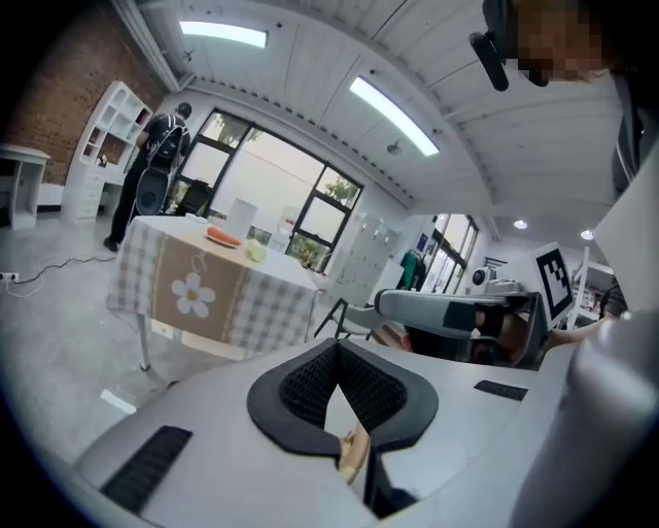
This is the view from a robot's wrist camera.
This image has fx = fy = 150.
[request] From this vantage point, how far off is the surface at (457,188)?
(1) 212 centimetres (2) 126 centimetres (3) 75 centimetres
[reply] (1) 212 centimetres
[request] Depth comparison between the surface at (239,271) and the surface at (308,354): which is farther?
(1) the surface at (308,354) (2) the surface at (239,271)
[reply] (2) the surface at (239,271)
[request] Of the two, the surface at (414,213) and the surface at (354,264), which one is farther back?
(1) the surface at (414,213) (2) the surface at (354,264)
[reply] (1) the surface at (414,213)
